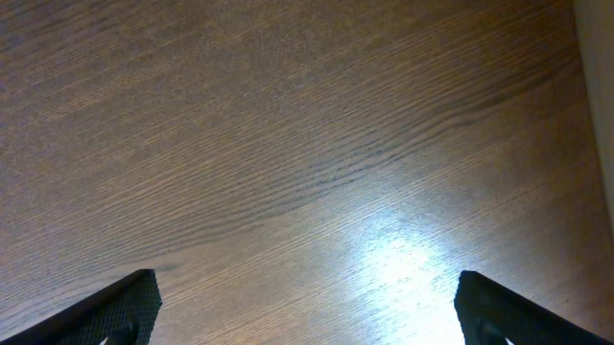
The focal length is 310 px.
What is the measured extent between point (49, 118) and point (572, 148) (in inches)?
16.36

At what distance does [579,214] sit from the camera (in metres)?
0.290

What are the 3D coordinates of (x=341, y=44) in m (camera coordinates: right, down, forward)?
(0.027, -0.092, 0.225)

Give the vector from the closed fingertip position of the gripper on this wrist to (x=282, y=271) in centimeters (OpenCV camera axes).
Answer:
(-1.8, 4.9, 16.5)

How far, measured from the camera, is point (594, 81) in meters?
0.254

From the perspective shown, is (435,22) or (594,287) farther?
(594,287)

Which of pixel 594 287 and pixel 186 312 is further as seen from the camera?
pixel 594 287

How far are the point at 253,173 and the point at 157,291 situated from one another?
0.146 meters

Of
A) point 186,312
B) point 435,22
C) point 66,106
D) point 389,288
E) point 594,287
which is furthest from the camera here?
point 594,287

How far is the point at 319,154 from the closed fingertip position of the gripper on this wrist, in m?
0.155

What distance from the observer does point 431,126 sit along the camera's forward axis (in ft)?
0.818

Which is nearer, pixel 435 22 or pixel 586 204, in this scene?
pixel 435 22

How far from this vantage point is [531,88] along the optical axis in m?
0.254

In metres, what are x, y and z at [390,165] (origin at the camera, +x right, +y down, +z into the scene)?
(0.070, -0.005, 0.252)

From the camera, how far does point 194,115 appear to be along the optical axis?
0.729ft

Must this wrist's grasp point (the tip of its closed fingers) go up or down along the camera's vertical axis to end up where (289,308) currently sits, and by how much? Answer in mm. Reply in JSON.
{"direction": "down", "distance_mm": 84}

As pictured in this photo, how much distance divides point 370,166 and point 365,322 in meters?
0.146

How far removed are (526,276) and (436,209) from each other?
12.6cm

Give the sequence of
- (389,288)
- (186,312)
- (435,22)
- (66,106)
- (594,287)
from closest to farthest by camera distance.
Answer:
(66,106), (435,22), (186,312), (389,288), (594,287)

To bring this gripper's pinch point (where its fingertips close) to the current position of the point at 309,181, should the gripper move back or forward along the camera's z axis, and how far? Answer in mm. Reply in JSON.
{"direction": "forward", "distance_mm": 151}

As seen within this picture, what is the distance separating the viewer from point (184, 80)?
21.6 centimetres

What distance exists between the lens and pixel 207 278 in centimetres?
25.2

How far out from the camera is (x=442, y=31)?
0.233 meters

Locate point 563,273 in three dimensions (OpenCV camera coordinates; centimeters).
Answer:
(25.6, 10.1, 30.4)

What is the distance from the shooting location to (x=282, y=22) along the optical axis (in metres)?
0.216

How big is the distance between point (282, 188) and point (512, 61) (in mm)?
210

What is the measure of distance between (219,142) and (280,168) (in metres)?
0.049
